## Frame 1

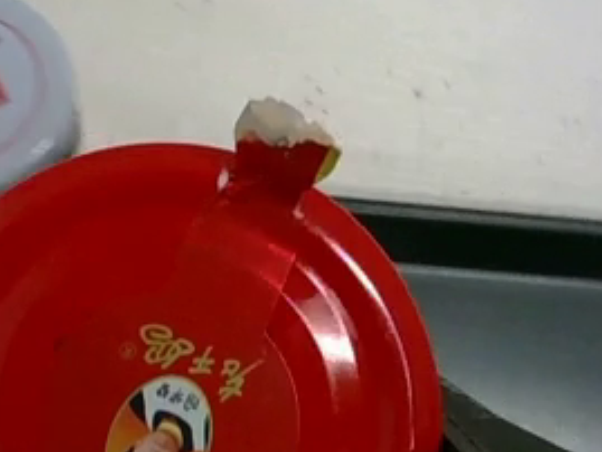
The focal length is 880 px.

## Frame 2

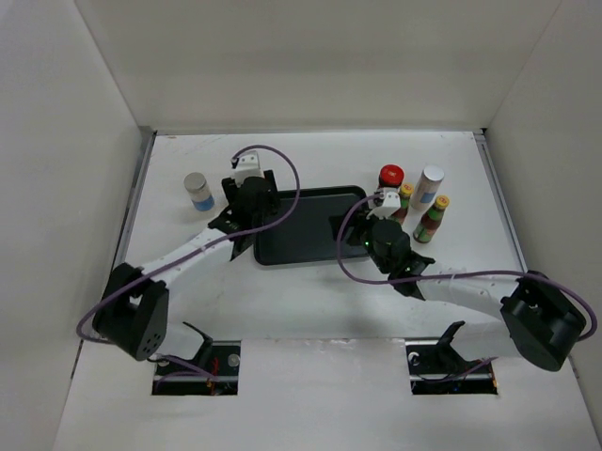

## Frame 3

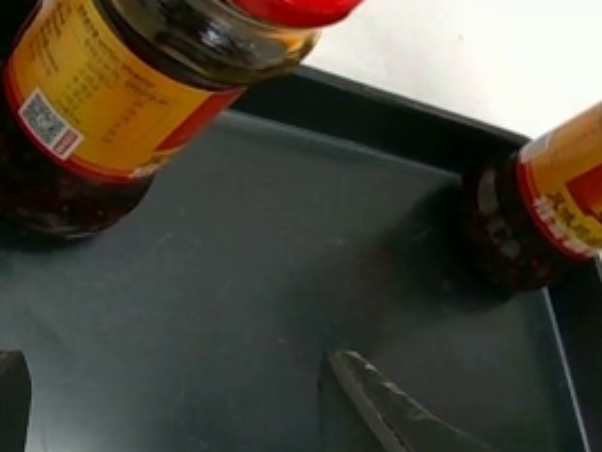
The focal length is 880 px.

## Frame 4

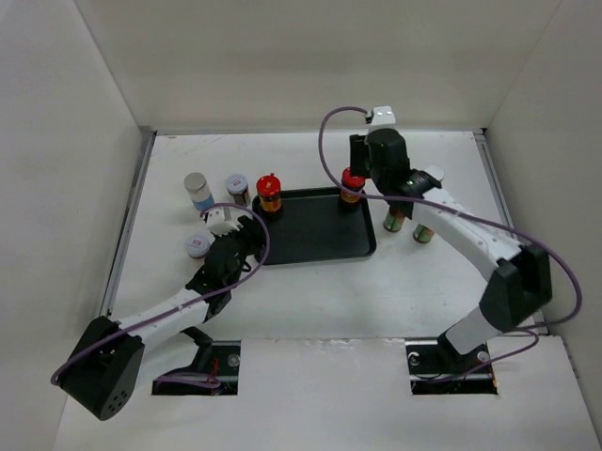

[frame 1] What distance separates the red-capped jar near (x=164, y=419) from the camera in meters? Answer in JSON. {"answer_m": 0.098}
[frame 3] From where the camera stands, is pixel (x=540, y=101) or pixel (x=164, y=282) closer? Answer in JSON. {"answer": "pixel (x=164, y=282)"}
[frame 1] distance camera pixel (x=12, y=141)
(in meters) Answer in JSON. {"answer_m": 0.217}
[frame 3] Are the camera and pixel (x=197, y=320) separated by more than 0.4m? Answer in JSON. {"answer": false}
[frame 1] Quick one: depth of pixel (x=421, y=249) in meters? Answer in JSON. {"answer_m": 0.324}
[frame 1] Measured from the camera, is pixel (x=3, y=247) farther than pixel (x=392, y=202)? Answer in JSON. {"answer": false}
